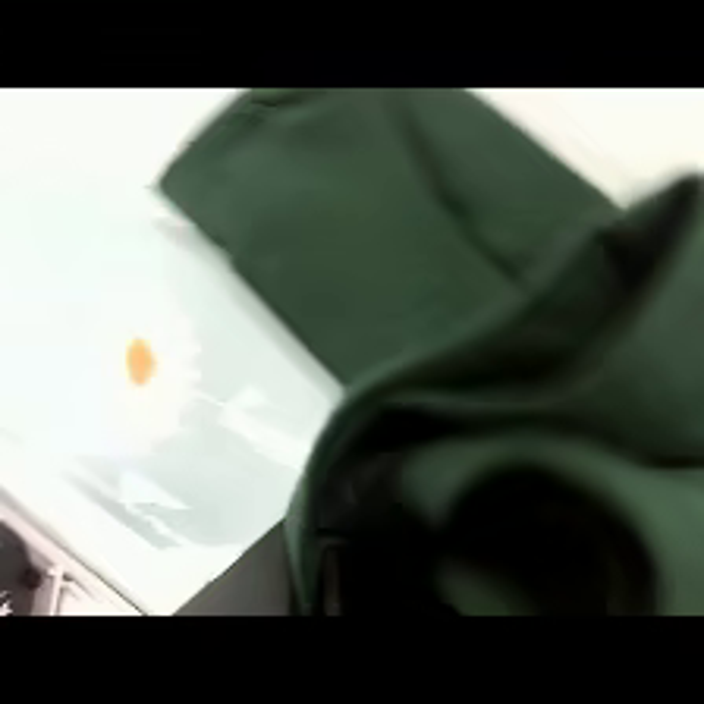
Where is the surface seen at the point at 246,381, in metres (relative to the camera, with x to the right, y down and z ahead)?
(-0.043, -0.007, 0.523)

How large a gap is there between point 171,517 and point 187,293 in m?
0.179

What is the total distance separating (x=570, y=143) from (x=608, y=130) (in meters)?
0.019

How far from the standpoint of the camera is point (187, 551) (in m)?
0.571

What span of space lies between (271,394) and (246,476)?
65 millimetres

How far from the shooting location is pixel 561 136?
1.272 ft

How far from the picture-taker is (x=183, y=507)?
0.570 metres

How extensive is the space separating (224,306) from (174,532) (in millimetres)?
189

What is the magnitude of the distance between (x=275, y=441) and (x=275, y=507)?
0.155 ft

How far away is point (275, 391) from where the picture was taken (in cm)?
50.8

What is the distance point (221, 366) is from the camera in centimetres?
53.7

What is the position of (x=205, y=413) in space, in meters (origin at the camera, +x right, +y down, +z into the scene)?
(-0.076, 0.017, 0.549)

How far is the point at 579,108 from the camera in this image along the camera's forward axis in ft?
1.248

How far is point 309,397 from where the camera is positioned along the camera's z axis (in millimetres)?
490

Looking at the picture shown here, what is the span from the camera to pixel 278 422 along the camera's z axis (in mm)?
507

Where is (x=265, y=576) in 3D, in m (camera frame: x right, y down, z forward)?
(-0.008, 0.038, 0.149)

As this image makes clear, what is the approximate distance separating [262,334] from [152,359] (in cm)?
11.7

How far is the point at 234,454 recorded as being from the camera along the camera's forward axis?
534 mm
